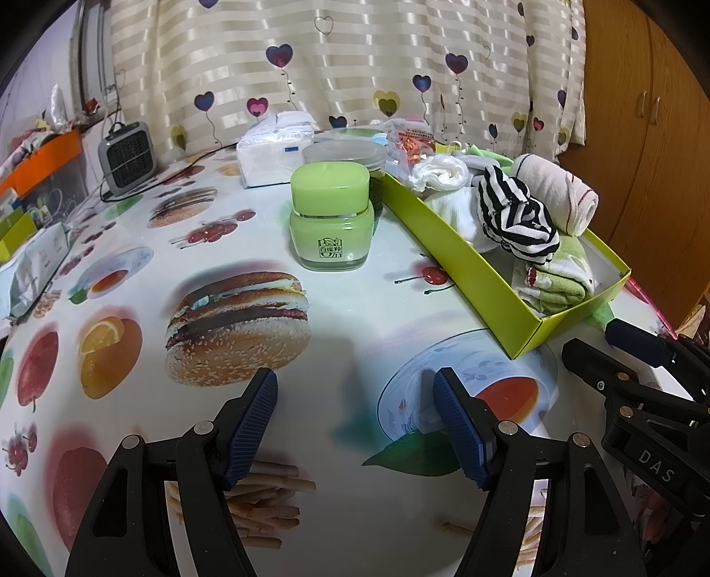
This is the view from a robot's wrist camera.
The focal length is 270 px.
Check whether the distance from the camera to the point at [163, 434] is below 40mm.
No
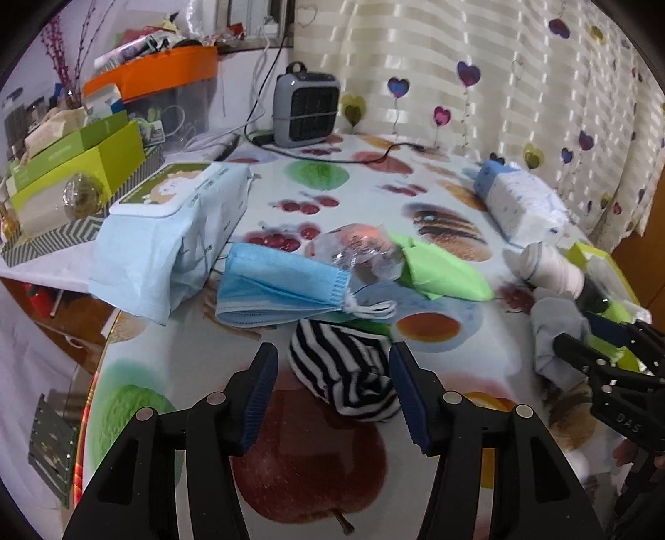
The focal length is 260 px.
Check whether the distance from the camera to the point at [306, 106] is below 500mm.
Yes
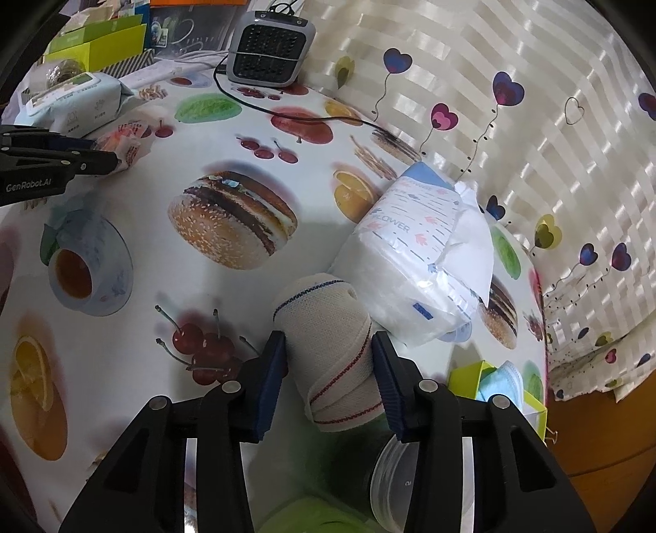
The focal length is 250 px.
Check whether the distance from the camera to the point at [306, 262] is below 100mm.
No
